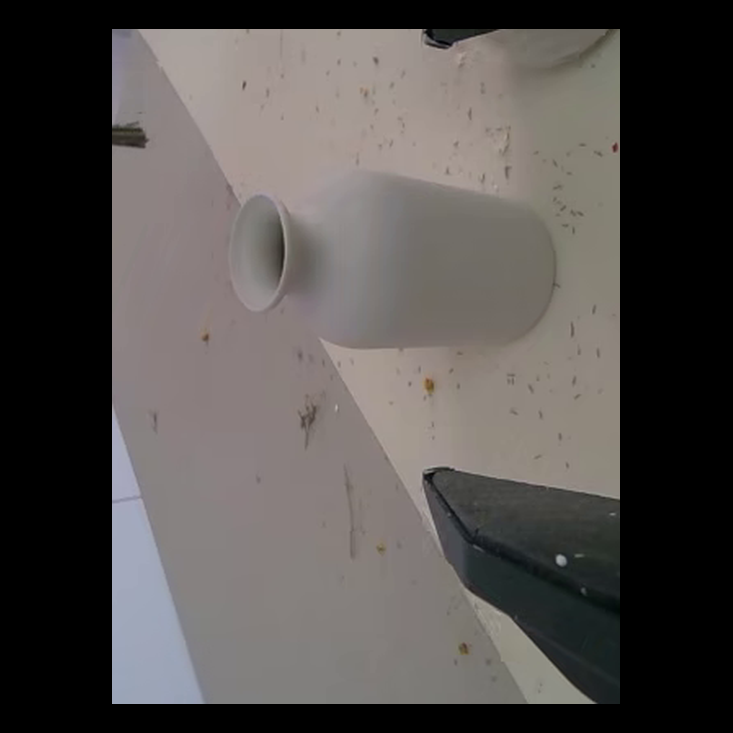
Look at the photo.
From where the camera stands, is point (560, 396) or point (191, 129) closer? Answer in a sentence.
Of point (560, 396) and point (191, 129), the shallower in depth is point (560, 396).
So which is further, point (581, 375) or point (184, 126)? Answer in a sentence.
Of the two, point (581, 375) and point (184, 126), the farther is point (184, 126).
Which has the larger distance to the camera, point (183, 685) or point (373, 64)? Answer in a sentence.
Of point (183, 685) and point (373, 64), the more remote from the camera is point (183, 685).
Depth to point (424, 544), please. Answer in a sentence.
Point (424, 544) has a depth from the camera of 37.2 cm.
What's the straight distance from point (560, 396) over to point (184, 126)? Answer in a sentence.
The straight-line distance between point (560, 396) and point (184, 126) is 49.2 cm.
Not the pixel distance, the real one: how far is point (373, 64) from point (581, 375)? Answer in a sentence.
A string stretched from point (373, 64) to point (581, 375) would measure 23.7 cm.
